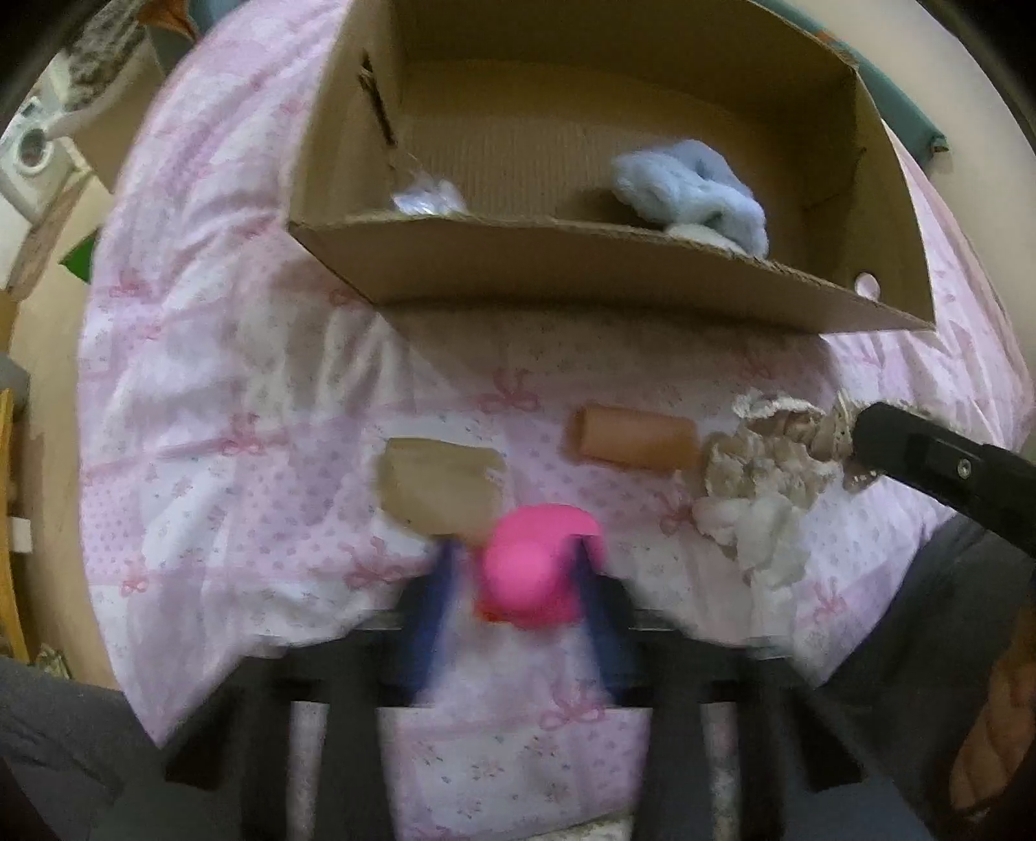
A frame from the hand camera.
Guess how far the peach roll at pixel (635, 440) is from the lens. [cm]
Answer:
16.2 centimetres.
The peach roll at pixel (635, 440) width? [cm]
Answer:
2.6 centimetres.
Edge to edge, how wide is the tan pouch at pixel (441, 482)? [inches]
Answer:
2.0 inches.
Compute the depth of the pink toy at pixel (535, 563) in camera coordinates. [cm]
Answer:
12.1 centimetres.
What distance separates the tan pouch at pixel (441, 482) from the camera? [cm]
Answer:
14.1 centimetres.
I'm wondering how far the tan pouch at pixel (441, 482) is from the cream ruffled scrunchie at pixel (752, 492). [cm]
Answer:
12.8 centimetres.
